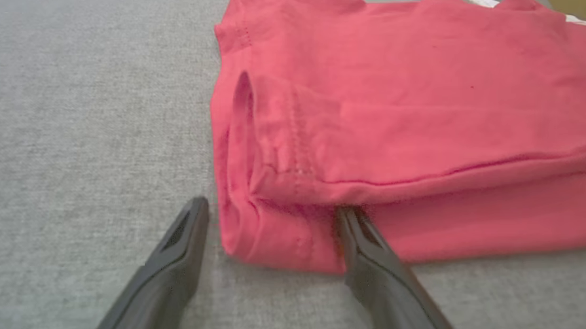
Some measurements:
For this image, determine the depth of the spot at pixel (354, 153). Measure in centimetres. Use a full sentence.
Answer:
In camera coordinates, the spot at pixel (354, 153) has a depth of 10.6cm.
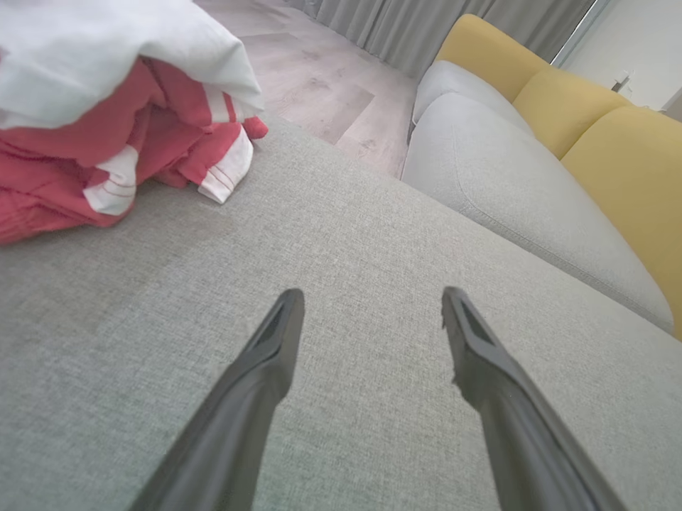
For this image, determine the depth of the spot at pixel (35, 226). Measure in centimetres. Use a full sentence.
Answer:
In camera coordinates, the spot at pixel (35, 226) has a depth of 15.3cm.
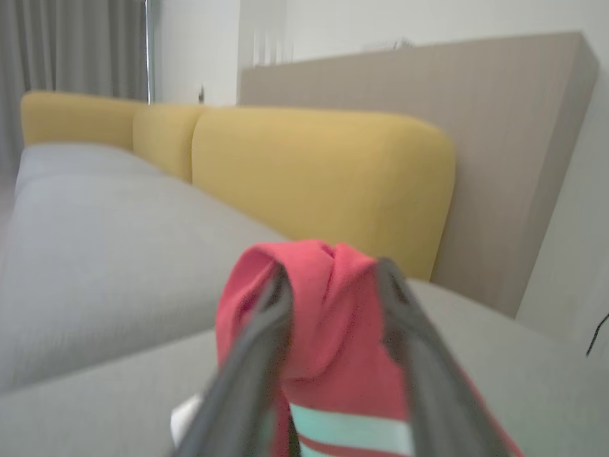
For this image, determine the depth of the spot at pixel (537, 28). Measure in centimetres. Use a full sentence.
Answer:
In camera coordinates, the spot at pixel (537, 28) has a depth of 80.8cm.
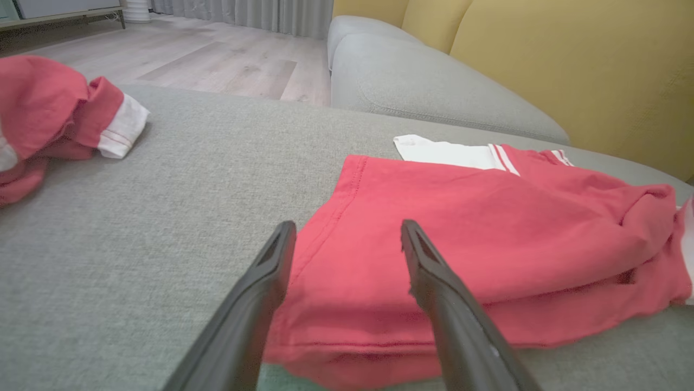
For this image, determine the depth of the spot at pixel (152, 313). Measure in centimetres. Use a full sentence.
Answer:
In camera coordinates, the spot at pixel (152, 313) has a depth of 11.9cm.
